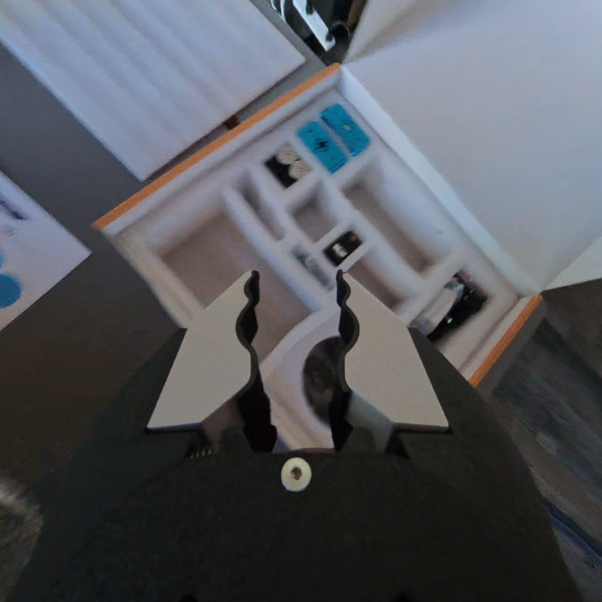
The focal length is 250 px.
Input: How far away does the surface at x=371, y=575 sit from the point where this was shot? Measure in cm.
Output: Roughly 3.8cm from the viewpoint.
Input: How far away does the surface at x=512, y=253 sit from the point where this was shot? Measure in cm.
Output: Roughly 27.0cm from the viewpoint.
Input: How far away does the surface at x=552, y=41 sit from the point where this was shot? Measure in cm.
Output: Roughly 27.5cm from the viewpoint.
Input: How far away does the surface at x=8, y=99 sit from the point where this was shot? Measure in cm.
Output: Roughly 28.6cm from the viewpoint.
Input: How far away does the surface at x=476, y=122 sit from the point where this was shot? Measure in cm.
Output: Roughly 27.2cm from the viewpoint.
